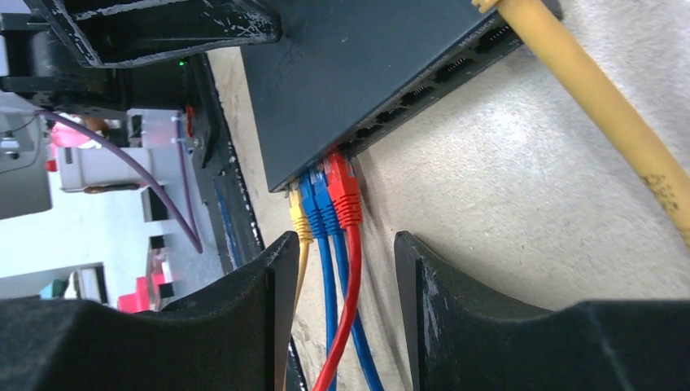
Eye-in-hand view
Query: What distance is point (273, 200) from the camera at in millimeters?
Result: 266
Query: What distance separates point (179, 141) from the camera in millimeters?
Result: 483
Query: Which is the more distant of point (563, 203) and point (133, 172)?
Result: point (133, 172)
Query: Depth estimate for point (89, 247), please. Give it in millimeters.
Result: 2370
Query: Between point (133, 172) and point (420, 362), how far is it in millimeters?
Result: 809
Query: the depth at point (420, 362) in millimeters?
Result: 99
